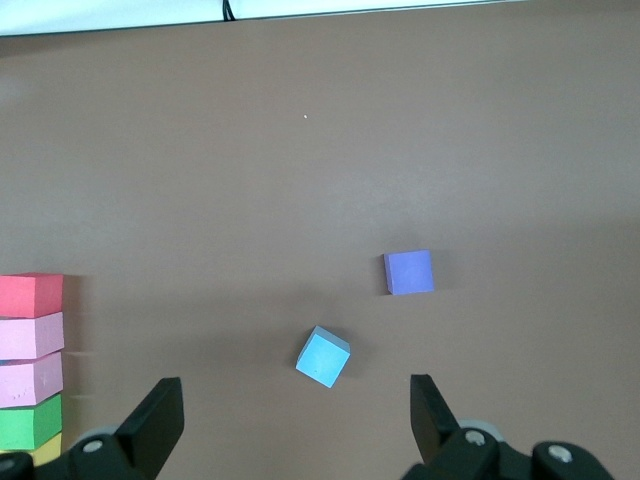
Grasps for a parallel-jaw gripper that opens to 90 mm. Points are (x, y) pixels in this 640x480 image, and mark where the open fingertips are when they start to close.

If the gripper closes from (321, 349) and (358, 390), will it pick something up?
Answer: No

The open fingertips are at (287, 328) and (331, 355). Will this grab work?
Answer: No

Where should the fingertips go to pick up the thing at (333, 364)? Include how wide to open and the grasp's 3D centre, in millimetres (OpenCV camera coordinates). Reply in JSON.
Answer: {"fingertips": [[300, 341], [346, 367]], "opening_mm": 81, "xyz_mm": [1, 173, 593]}

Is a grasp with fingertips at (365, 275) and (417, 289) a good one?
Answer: No

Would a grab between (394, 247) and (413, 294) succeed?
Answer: Yes

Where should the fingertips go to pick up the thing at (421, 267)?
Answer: [[380, 273], [433, 268]]

